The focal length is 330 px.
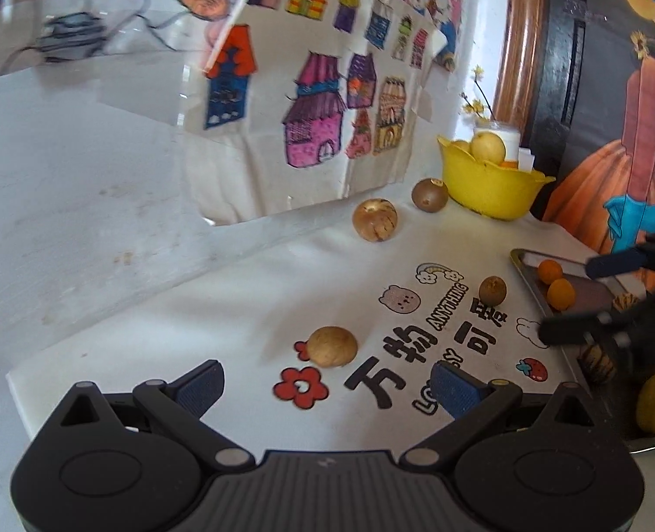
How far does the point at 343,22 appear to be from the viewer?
24.0 cm

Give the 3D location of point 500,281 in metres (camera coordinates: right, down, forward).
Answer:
(0.160, 0.012, 0.269)

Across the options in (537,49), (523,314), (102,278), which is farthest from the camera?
(537,49)

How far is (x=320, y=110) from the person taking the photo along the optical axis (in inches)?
11.01

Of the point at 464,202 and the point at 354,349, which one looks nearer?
the point at 354,349

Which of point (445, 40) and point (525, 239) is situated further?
point (525, 239)

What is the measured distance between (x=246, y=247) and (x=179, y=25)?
0.642 ft

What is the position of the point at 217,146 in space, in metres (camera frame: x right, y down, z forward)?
(-0.080, -0.088, 0.216)

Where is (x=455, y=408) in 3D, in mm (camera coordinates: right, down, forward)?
(48, 52, 106)

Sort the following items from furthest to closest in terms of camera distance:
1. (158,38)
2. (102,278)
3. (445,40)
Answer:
(445,40) → (102,278) → (158,38)

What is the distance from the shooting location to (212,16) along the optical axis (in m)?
0.161

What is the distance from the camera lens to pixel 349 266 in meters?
0.301

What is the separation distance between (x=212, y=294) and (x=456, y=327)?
19.3 cm

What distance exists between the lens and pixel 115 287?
0.641ft

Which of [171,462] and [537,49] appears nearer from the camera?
[171,462]

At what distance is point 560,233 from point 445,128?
30.1cm

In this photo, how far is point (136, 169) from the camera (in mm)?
178

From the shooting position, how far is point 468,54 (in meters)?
0.499

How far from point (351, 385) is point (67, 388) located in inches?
6.83

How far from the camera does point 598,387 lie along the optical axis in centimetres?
18.9

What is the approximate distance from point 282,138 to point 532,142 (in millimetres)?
742

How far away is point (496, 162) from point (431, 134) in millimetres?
139

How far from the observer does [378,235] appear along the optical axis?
0.335 meters
